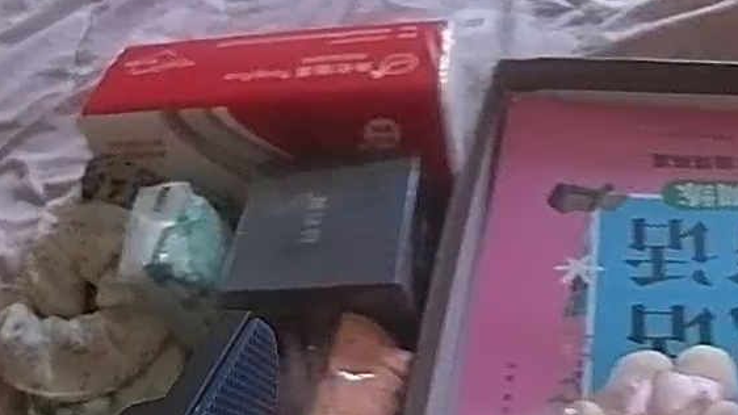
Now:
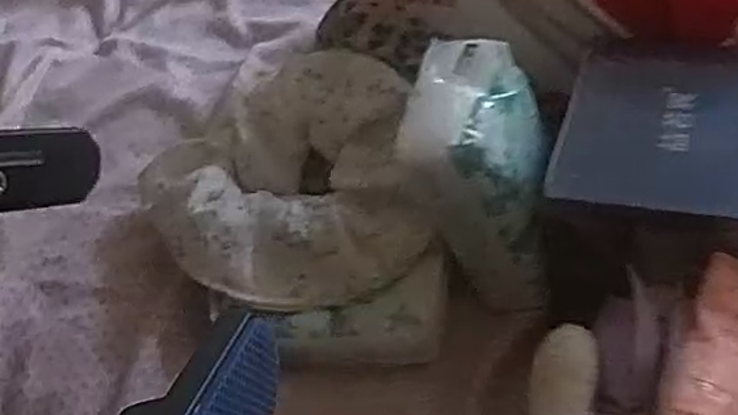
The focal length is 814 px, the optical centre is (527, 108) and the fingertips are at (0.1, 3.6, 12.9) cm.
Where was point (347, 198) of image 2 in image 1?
[108, 313]
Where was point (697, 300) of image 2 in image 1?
[330, 350]
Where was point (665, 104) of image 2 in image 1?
[305, 208]
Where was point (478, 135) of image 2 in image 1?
[164, 255]
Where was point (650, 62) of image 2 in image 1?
[299, 175]
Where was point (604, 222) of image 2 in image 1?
[264, 303]
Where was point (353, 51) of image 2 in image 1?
[101, 202]
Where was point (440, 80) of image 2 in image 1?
[144, 218]
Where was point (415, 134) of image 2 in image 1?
[127, 262]
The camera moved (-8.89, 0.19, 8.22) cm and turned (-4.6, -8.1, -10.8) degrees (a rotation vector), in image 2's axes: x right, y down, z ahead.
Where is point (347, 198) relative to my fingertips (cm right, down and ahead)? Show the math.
Match in image 1: (108, 313)
Lens distortion: too large to triangulate
Estimated depth ≈ 26.0 cm
Right of the camera ≈ -5.9 cm
Down from the camera ≈ 2.9 cm
Offset = (right, down, depth) - fingertips = (-5.9, 2.9, 26.0) - (0.1, 3.6, 12.9) = (-6.0, -0.7, 13.1) cm
If I closed now, would that point be between the fingertips? no
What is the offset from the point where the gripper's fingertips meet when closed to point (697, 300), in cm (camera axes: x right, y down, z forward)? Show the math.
Match in image 1: (330, 350)
Lens distortion: too large to triangulate
Estimated depth ≈ 21.0 cm
Right of the camera ≈ 4.6 cm
Down from the camera ≈ 5.1 cm
Offset = (right, down, depth) - fingertips = (4.6, 5.1, 21.0) - (0.1, 3.6, 12.9) = (4.5, 1.5, 8.1) cm
If I closed now, would that point be between the fingertips? no
